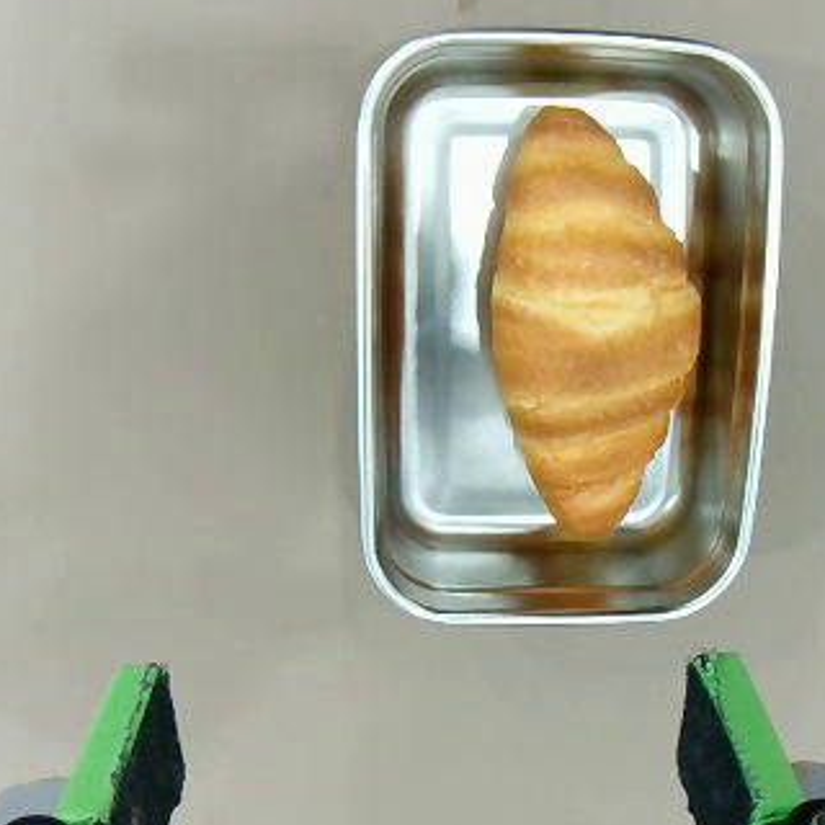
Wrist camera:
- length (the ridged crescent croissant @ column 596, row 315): 0.14 m
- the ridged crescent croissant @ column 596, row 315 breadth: 0.07 m
